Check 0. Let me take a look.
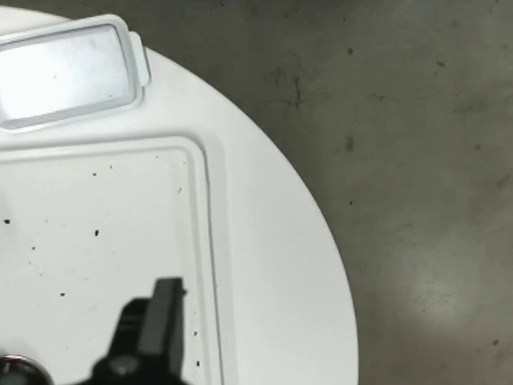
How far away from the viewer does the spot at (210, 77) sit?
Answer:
approximately 5 feet
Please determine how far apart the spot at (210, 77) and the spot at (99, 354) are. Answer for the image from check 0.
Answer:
approximately 3 feet
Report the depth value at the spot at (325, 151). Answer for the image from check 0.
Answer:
approximately 5 feet
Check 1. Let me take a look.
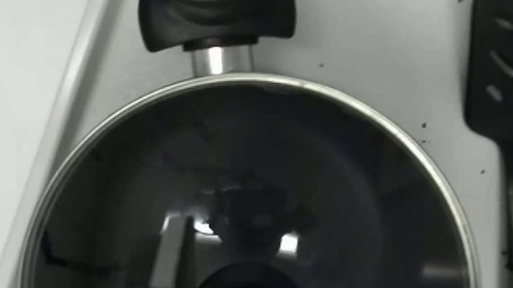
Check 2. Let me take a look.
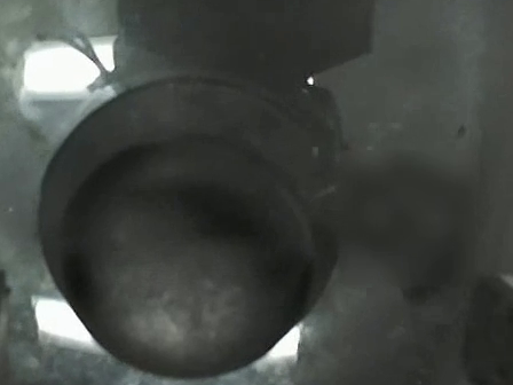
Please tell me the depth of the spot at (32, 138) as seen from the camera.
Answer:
approximately 1 foot
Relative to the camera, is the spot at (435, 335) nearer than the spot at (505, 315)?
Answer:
no
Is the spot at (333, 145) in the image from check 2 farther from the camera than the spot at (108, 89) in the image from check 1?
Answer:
no
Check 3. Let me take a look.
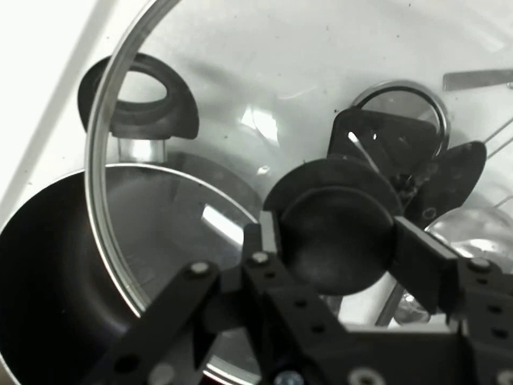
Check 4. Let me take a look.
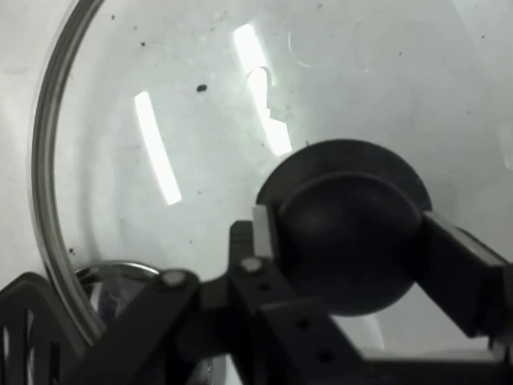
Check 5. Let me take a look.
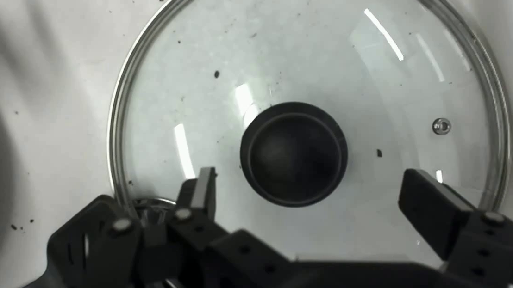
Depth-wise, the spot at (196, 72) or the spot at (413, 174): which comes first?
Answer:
the spot at (413, 174)
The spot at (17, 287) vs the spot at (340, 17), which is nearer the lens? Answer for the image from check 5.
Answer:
the spot at (340, 17)
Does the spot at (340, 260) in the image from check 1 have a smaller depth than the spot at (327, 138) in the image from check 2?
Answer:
no
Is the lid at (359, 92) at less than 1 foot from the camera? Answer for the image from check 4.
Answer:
yes
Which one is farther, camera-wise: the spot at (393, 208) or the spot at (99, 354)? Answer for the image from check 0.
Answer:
the spot at (393, 208)
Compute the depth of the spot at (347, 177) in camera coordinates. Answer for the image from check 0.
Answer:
approximately 5 feet
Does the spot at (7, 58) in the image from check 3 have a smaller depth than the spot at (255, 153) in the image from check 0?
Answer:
yes
